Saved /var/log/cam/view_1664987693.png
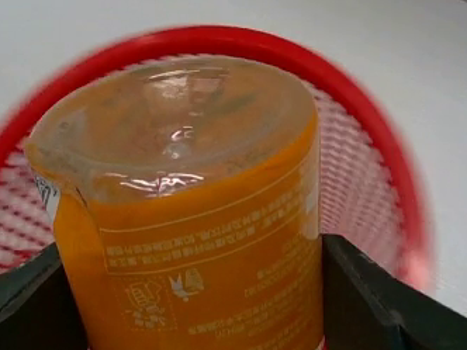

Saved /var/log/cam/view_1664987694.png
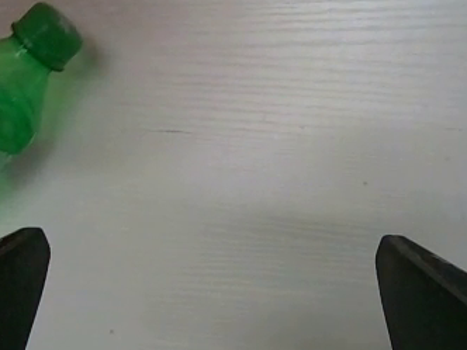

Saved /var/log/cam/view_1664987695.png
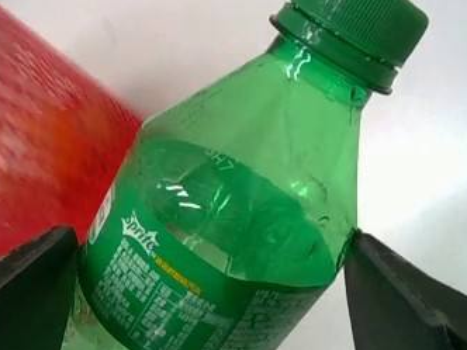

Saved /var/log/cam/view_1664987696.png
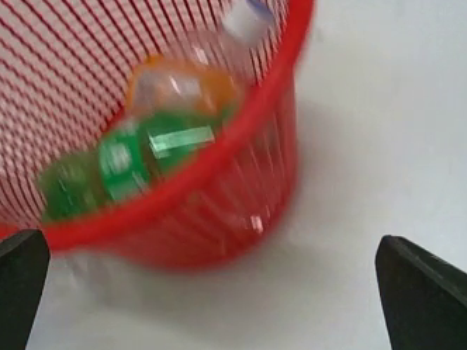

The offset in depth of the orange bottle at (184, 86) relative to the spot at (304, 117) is -0.114 m.
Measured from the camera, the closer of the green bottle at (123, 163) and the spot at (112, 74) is the green bottle at (123, 163).
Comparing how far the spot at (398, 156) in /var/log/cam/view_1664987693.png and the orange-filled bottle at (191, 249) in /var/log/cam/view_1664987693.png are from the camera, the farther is the spot at (398, 156) in /var/log/cam/view_1664987693.png.
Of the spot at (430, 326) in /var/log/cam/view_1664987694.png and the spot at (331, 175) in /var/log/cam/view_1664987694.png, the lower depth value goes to the spot at (430, 326) in /var/log/cam/view_1664987694.png.
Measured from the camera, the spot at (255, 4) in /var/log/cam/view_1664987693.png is 0.601 m away.
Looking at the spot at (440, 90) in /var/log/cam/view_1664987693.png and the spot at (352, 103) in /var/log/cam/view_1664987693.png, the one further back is the spot at (440, 90) in /var/log/cam/view_1664987693.png.
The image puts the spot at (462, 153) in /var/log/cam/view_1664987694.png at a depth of 0.266 m.
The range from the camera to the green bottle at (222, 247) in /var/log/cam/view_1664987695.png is 0.119 m.
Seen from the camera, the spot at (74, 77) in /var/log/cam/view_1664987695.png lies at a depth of 0.342 m.
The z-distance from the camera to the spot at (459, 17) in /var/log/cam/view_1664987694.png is 0.263 m.
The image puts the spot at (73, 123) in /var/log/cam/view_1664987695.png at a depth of 0.315 m.
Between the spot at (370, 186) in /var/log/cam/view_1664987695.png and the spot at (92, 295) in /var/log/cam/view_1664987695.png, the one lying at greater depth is the spot at (370, 186) in /var/log/cam/view_1664987695.png.
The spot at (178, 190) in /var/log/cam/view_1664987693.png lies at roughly 0.095 m from the camera.
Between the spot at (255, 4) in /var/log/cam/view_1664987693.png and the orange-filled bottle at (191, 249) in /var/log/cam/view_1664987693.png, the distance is 0.541 m.
